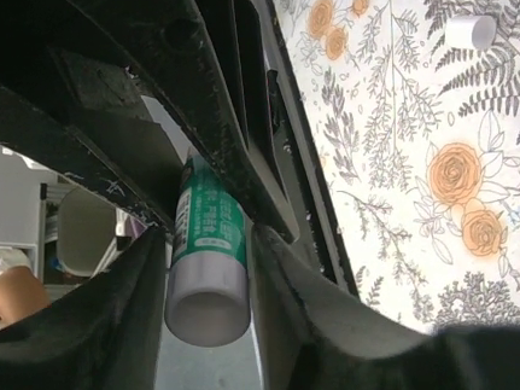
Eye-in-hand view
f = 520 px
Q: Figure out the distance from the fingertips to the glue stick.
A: About 35 millimetres straight-line.
